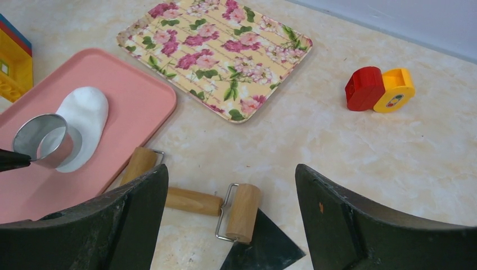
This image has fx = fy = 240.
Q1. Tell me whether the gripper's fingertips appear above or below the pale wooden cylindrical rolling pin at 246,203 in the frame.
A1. Above.

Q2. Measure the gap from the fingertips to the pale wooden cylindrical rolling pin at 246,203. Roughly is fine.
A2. Approx. 14cm.

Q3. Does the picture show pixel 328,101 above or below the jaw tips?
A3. Above.

